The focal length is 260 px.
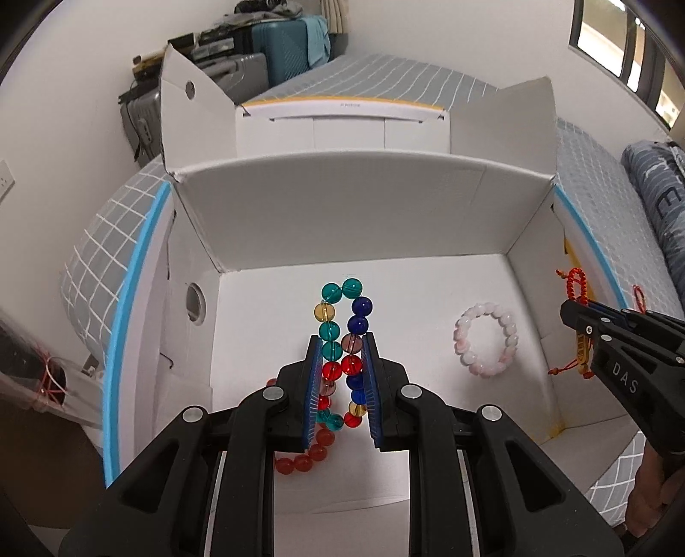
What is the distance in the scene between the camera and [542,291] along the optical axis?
219 millimetres

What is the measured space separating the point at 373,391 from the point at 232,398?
15.7cm

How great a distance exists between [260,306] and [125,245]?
226mm

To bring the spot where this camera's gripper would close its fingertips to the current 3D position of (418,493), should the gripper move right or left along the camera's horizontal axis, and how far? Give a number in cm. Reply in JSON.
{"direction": "right", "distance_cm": 1.7}

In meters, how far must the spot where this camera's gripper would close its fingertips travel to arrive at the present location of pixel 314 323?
0.097

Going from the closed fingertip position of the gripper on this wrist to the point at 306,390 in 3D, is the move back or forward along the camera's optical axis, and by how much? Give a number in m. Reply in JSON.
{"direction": "back", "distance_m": 0.053}

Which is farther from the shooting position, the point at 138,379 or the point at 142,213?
the point at 142,213

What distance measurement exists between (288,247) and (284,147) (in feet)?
0.684

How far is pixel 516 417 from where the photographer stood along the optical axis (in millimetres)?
178

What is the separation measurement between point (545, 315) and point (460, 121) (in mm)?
318

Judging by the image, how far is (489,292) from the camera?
248mm

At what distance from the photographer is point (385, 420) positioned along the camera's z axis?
0.218ft

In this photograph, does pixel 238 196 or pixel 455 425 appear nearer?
pixel 455 425

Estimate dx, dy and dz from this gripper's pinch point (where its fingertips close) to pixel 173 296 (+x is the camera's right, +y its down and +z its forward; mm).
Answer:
(-111, -25, 19)

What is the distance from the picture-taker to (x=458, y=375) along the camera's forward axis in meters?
0.202

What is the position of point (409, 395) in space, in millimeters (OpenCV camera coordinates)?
(21, 34, 73)

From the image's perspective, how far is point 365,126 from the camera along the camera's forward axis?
352 millimetres

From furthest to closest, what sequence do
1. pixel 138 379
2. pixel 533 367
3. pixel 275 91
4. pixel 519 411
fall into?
1. pixel 275 91
2. pixel 533 367
3. pixel 519 411
4. pixel 138 379

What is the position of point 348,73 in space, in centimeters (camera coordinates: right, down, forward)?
(2.7, -73.2, 71.4)

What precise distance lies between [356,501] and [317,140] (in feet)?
1.409

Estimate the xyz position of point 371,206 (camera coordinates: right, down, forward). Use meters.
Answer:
(0.024, -0.059, 0.202)

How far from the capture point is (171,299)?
14.7 cm

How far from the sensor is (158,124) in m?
0.443

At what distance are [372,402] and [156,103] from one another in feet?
2.344

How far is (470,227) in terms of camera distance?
0.234 m

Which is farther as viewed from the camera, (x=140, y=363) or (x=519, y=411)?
(x=519, y=411)

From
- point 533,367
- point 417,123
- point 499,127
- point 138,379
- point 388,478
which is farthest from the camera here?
point 417,123
